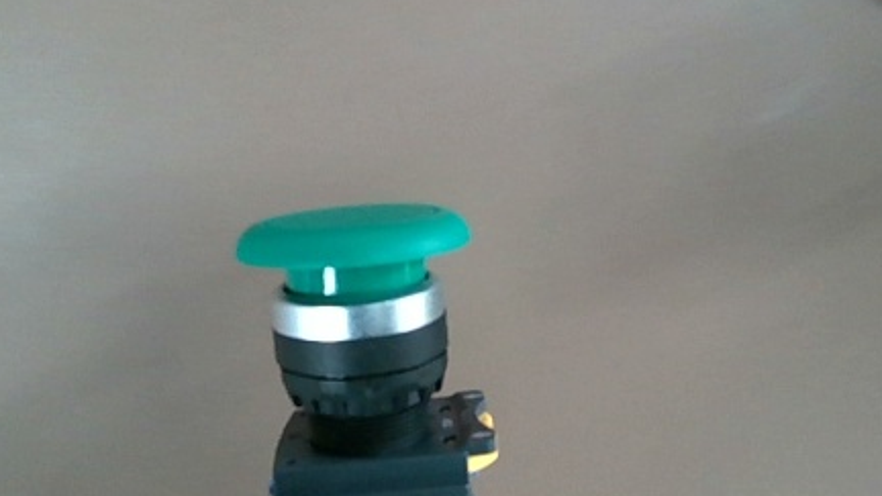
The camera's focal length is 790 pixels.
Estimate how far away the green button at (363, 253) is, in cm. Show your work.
Real size ≈ 3.3 cm
Edges: (237, 253), (448, 253)
Size in the image = 448 - 237 = 211 px
Distance from the camera = focal length × real size / size in the image = 790 × 3.3 / 211 = 12.4 cm
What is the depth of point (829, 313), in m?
0.305
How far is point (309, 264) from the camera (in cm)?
12.0
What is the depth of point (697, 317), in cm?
30.3
